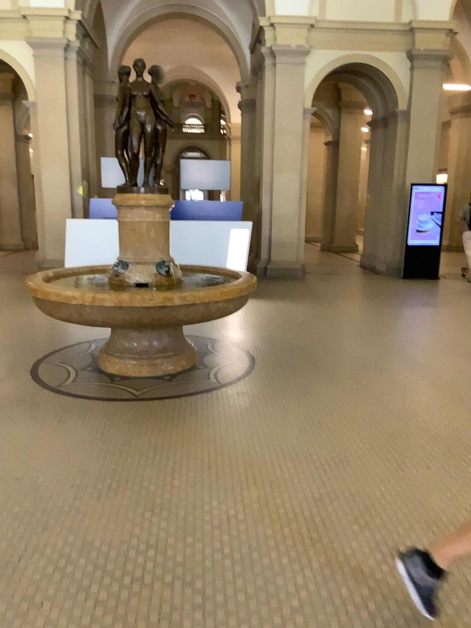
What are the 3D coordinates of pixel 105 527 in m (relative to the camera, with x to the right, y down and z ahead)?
(-0.59, 0.97, 2.36)

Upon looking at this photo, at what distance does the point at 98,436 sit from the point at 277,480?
1.19 m

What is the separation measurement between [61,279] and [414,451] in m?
3.23

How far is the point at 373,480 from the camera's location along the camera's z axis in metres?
2.77

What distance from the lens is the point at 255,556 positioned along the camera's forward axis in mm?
2170

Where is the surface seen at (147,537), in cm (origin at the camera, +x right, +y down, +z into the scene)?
(-39, 98, 229)

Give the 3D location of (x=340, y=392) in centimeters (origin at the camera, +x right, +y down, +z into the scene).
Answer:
(81, 62, 406)

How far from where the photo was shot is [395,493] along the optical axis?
8.71ft

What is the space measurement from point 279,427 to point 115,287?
1882 millimetres

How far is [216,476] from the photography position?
2805mm

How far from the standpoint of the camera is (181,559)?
2148mm

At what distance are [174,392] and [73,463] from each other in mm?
1198

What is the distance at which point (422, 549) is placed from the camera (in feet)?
7.20

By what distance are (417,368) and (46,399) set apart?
10.2 feet

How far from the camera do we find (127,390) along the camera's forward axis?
4.05 meters

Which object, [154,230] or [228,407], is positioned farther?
[154,230]

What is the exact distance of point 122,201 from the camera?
4289 millimetres

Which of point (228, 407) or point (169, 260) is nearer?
point (228, 407)

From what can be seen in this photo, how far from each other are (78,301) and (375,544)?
2.66 meters

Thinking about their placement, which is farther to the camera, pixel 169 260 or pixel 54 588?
pixel 169 260

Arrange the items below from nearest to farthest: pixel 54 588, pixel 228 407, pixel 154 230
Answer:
pixel 54 588 → pixel 228 407 → pixel 154 230

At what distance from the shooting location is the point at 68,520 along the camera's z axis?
94.8 inches

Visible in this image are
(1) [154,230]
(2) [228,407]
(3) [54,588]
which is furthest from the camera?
(1) [154,230]
